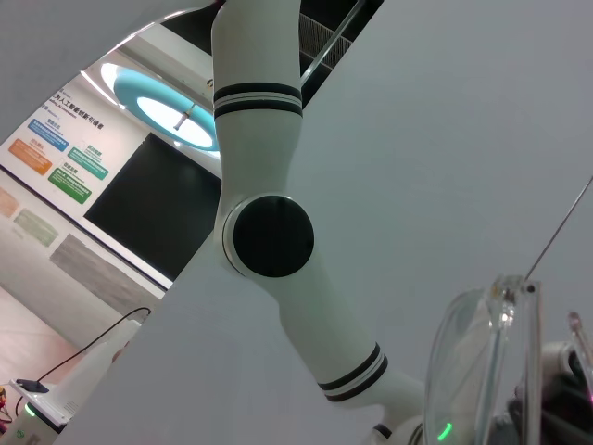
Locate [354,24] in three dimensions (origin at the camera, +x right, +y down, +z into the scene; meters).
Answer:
(0.362, -1.402, 3.962)

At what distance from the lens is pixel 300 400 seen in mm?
729

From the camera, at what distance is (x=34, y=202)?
5.796m

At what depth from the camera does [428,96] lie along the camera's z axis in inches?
32.44

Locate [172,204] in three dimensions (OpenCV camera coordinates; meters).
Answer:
(-1.179, -0.179, 5.095)

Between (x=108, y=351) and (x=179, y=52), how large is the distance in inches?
110.43

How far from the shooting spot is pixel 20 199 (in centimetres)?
563.8

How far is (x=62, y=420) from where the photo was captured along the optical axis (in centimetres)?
175.3

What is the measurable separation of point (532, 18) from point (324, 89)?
12.64 inches

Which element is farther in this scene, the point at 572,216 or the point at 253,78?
the point at 572,216

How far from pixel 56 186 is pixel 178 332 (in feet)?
20.194

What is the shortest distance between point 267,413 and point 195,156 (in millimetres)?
4691

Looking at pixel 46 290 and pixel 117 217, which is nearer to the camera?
pixel 46 290

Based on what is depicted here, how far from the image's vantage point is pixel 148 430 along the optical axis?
0.744m

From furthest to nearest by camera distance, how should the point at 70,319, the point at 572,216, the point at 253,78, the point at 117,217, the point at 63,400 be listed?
the point at 117,217 > the point at 70,319 > the point at 63,400 > the point at 572,216 > the point at 253,78

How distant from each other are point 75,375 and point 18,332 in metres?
1.211

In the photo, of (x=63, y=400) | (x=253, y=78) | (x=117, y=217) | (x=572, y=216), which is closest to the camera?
(x=253, y=78)

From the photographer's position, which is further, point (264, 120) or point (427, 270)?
point (427, 270)

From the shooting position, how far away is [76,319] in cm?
361.6

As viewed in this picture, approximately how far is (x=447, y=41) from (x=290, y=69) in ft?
1.658

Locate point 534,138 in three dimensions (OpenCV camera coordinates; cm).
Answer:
(32.0, -11.9, 78.4)

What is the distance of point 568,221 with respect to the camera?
0.747 meters

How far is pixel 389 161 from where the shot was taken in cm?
80.4
